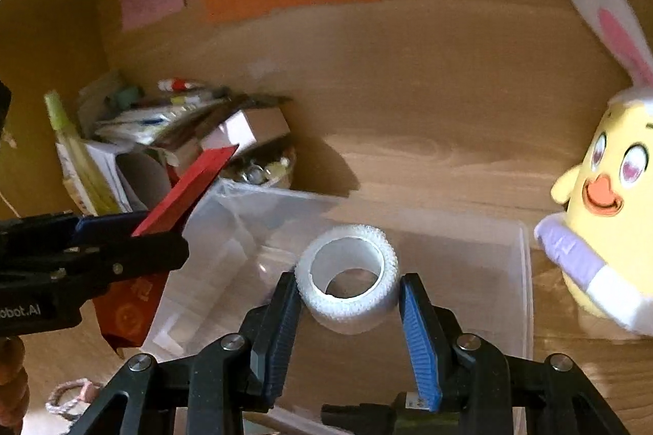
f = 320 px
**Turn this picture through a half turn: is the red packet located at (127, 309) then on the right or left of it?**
right

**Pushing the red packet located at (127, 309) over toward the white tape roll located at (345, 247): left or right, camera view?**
right

